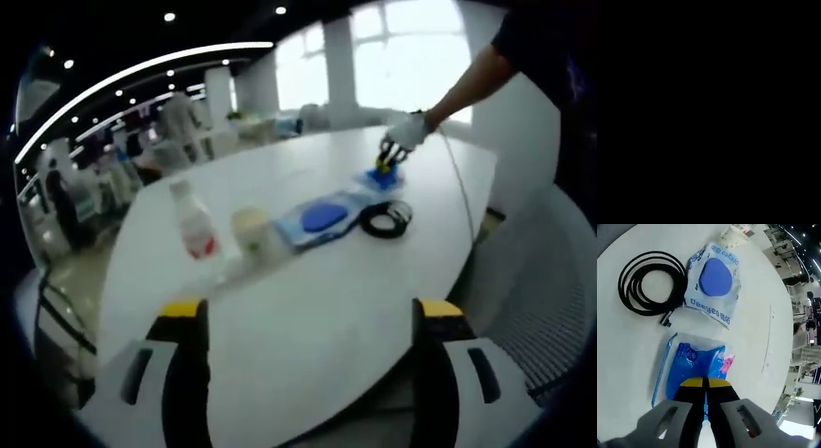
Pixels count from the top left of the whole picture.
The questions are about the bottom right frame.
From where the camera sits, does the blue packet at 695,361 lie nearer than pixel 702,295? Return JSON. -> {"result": true}
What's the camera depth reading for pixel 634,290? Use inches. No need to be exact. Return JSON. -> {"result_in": 4}
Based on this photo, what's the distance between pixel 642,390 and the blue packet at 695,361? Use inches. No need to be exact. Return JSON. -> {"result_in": 4}
